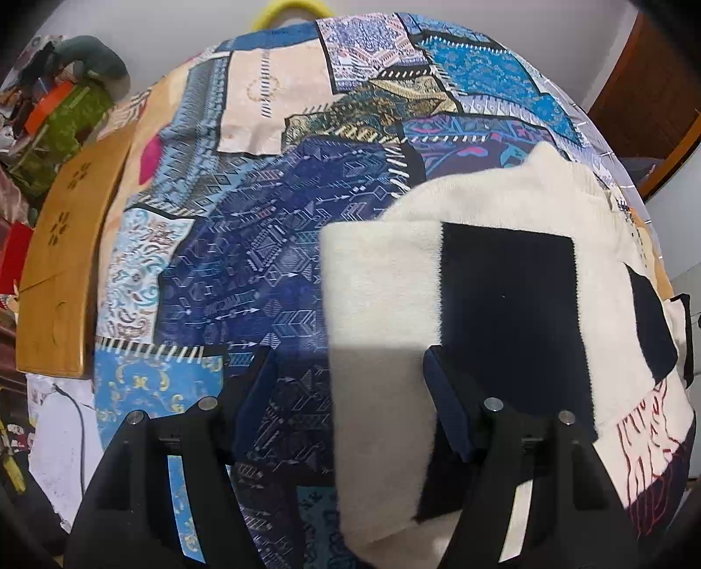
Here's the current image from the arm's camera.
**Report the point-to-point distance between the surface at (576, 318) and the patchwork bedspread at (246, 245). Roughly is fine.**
0.22 m

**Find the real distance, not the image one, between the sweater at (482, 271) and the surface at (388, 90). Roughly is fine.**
0.29 m

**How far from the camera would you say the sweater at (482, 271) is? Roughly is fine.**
0.13 m

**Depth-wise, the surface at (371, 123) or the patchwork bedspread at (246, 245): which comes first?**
The patchwork bedspread at (246, 245)

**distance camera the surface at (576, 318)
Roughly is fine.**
0.12 m

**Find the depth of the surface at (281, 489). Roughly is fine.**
0.11 m

